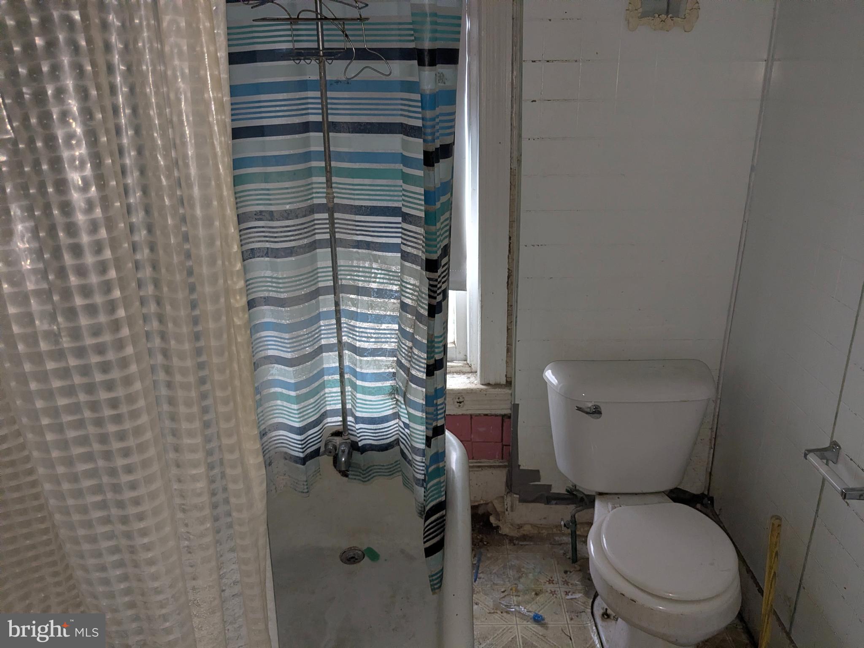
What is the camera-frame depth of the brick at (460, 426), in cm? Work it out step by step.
Opposite edges: (460, 414), (460, 440)
Actual size parallel to the image plane ≈ 8.8 cm
Apparent size = 440 - 414 = 26 px
Focal length ≈ 670 px
Depth = focal length × actual size / apparent size = 670 × 8.8 / 26 = 226.8 cm
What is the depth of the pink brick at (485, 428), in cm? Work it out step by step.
Opposite edges: (471, 428), (502, 428)
Actual size parallel to the image plane ≈ 10.5 cm
Apparent size = 502 - 471 = 31 px
Depth = focal length × actual size / apparent size = 670 × 10.5 / 31 = 226.9 cm
